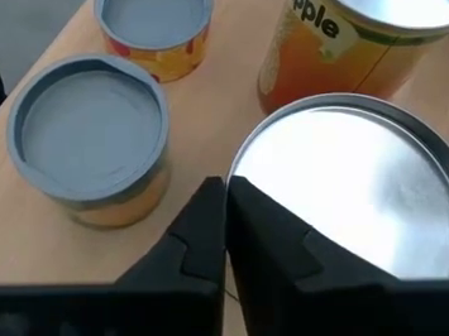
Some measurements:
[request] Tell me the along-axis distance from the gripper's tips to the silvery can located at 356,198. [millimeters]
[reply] 17
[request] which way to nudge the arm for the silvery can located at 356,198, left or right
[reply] right
